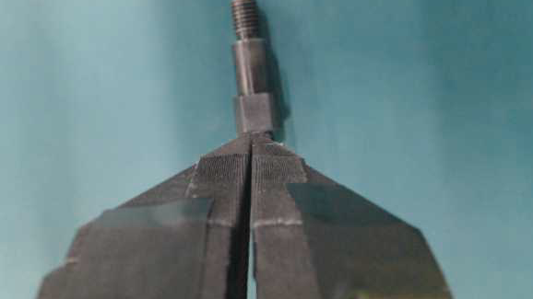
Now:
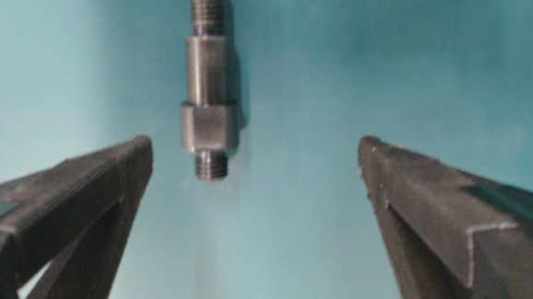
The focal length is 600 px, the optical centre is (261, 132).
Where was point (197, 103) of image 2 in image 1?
[245, 93]
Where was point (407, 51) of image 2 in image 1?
[418, 33]
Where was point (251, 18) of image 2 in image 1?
[282, 22]
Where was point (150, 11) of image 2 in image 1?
[202, 26]
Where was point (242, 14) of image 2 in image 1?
[274, 19]
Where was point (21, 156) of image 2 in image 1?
[111, 155]
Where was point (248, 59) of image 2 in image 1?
[284, 55]
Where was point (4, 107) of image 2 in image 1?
[95, 115]
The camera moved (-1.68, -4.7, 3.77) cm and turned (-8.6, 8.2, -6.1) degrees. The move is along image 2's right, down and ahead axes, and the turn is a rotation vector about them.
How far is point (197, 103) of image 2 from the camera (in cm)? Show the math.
In image 1: (245, 93)
Lens distortion: small
Corrected for the turn = (245, 93) rotated by (8.6, -8.2, 6.1) degrees = (166, -6)
Shift in y = -6 - 103 = -109 px
Pixels from centre = -6 - 132 = -138 px
Depth = (focal length * move down - pixels from centre * move ahead) / shift = (600 * (-4.7) - (-138) * 3.77) / (-109) = (-2820 - (-520.26)) / (-109) = -2299.74 / (-109) = 21.1 cm
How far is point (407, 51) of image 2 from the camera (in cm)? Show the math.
In image 1: (418, 33)
Lens distortion: small
Corrected for the turn = (418, 33) rotated by (8.6, -8.2, 6.1) degrees = (347, -45)
Shift in y = -45 - 51 = -96 px
Pixels from centre = -45 - 132 = -177 px
Depth = (focal length * move down - pixels from centre * move ahead) / shift = (600 * (-4.7) - (-177) * 3.77) / (-96) = (-2820 - (-667.29)) / (-96) = -2152.71 / (-96) = 22.4 cm
